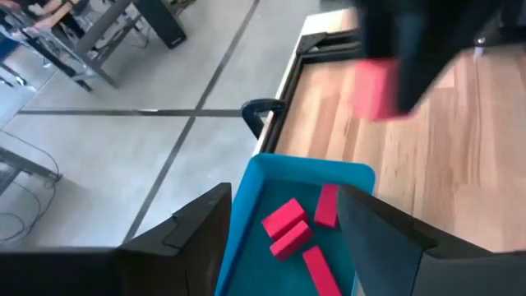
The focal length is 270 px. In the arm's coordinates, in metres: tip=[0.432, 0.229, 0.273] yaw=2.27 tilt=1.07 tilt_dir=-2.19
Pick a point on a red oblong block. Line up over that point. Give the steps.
Red oblong block: at (294, 238)
Spot straight below the gripper: below the image
Gap right in the image ≈ -0.080 m
Gap up in the image ≈ 0.075 m
Image right, in the arm's axes = (cos(yaw), sin(yaw)) = (cos(2.27), sin(2.27)) = (-0.644, 0.765)
Image up, in the arm's axes = (-sin(yaw), cos(yaw)) = (-0.765, -0.644)
Move = gap right × image right + gap up × image up = -0.080 × (-0.644, 0.765) + 0.075 × (-0.765, -0.644) = (-0.006, -0.110) m
New position = tip + move = (0.432, 0.229) + (-0.006, -0.110) = (0.426, 0.119) m
Distance to move = √((-0.006)² + (-0.110)²) = 0.110 m
Lined up before moving (within 0.02 m)? 0.110 ≥ 0.02, so no
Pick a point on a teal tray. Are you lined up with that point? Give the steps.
Teal tray: at (282, 177)
Spot straight below the gripper: below the image
Gap right in the image ≈ -0.099 m
Gap up in the image ≈ 0.187 m
Image right, in the arm's axes = (cos(yaw), sin(yaw)) = (cos(2.27), sin(2.27)) = (-0.644, 0.765)
Image up, in the arm's axes = (-sin(yaw), cos(yaw)) = (-0.765, -0.644)
Move = gap right × image right + gap up × image up = -0.099 × (-0.644, 0.765) + 0.187 × (-0.765, -0.644) = (-0.079, -0.196) m
New position = tip + move = (0.432, 0.229) + (-0.079, -0.196) = (0.353, 0.033) m
Distance to move = √((-0.079)² + (-0.196)²) = 0.211 m
Lined up (within 0.02 m)? 0.211 ≥ 0.02, so no
